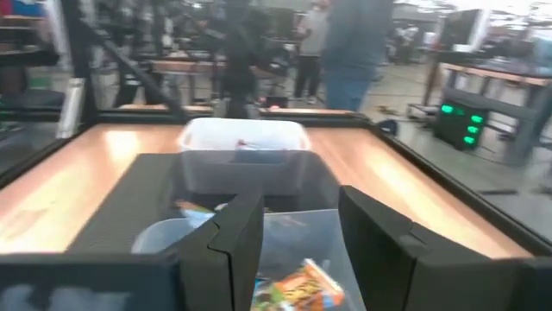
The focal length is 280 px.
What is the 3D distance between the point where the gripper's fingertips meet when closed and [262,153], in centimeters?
29.2

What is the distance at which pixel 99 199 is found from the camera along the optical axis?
397 millimetres

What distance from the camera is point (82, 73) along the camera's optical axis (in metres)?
0.645

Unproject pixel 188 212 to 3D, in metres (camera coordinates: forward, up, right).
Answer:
(0.332, -0.066, -0.104)

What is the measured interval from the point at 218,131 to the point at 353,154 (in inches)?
11.85

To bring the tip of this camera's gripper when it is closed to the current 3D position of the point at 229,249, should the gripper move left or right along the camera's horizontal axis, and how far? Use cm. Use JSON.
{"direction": "left", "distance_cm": 2.1}

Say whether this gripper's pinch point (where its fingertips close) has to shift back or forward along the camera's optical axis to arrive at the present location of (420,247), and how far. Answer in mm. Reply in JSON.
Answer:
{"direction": "back", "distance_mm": 47}

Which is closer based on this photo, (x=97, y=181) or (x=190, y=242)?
(x=190, y=242)

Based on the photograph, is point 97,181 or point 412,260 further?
point 97,181

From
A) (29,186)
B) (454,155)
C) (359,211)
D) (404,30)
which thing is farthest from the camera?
(404,30)

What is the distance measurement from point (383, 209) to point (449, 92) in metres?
4.255

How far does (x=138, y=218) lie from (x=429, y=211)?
42.2 centimetres

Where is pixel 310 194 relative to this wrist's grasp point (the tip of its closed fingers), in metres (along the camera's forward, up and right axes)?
(0.295, -0.037, 0.040)

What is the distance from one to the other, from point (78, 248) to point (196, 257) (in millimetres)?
333

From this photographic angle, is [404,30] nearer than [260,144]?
No

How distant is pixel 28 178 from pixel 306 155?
442 millimetres

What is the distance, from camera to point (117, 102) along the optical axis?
71.3cm

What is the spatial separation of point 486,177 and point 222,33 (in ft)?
9.873

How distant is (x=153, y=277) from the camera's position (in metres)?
0.034

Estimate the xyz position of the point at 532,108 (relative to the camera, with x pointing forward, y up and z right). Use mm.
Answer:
(2833, 489, 2631)

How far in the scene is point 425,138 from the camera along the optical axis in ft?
11.766

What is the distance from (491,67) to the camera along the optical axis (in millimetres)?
3279

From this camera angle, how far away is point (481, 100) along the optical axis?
3.188 m

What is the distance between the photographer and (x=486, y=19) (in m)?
3.413

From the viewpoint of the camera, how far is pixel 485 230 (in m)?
0.390

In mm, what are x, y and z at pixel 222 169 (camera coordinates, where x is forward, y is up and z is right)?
(404, -20, -78)

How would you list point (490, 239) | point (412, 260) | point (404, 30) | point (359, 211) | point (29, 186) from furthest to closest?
point (404, 30), point (29, 186), point (490, 239), point (359, 211), point (412, 260)
